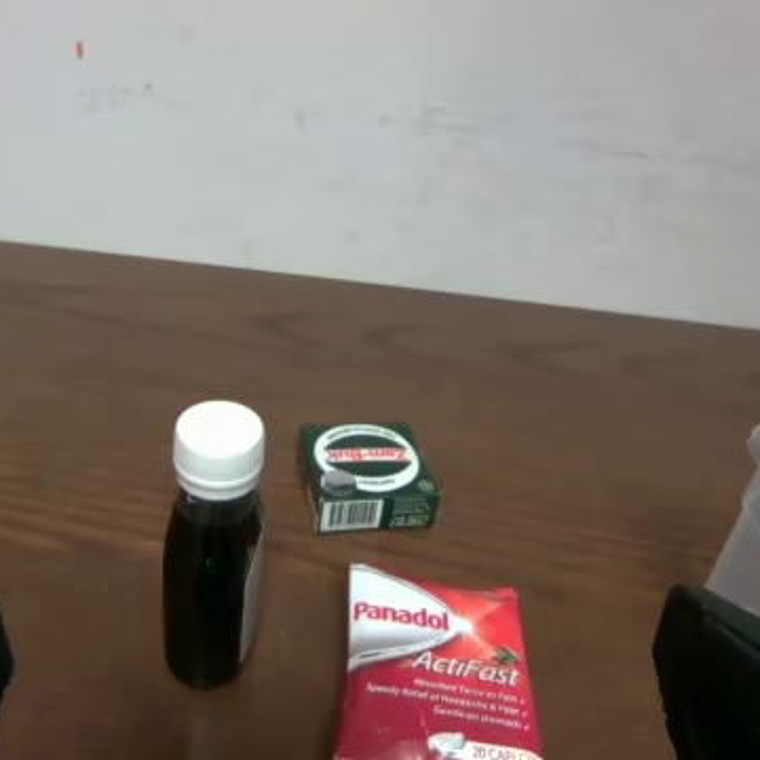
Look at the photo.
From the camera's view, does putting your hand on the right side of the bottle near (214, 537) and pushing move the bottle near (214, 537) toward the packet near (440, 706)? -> no
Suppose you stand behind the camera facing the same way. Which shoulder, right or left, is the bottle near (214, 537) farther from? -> right
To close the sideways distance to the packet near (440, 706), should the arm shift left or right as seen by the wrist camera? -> right
